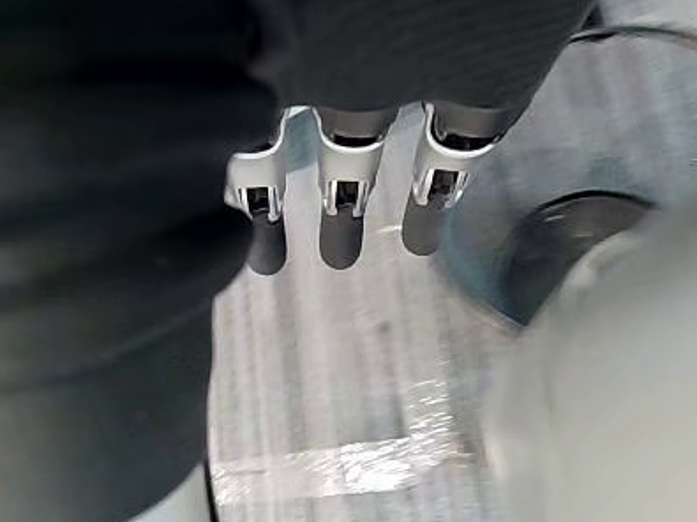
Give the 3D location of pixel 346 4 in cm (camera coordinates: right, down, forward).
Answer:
(0.0, -2.5, 5.4)

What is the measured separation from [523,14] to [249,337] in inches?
26.32

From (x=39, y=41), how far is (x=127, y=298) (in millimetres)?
21

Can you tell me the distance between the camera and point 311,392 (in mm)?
647

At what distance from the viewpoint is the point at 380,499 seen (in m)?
0.59

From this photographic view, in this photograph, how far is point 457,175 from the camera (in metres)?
0.15

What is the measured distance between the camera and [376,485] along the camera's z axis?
592 millimetres

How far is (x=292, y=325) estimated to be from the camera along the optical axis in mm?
678

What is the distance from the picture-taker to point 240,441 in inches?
26.52

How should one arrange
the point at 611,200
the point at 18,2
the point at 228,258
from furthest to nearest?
the point at 611,200, the point at 228,258, the point at 18,2

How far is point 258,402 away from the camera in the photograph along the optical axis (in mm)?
674

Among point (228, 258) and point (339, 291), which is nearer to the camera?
point (228, 258)

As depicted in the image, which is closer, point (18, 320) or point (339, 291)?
point (18, 320)

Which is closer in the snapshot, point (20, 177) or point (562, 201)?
point (20, 177)

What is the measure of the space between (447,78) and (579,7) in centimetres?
1.8

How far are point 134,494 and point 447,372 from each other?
560 mm

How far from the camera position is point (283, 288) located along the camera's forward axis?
694mm

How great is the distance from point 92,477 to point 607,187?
601 millimetres

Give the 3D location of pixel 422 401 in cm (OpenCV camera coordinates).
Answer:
(8.1, 15.7, 59.3)

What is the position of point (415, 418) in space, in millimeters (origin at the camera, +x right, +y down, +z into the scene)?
(73, 176, 591)

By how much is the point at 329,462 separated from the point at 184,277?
24.32 inches

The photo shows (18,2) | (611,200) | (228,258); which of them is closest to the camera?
(18,2)

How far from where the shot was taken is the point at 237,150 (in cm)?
5.2
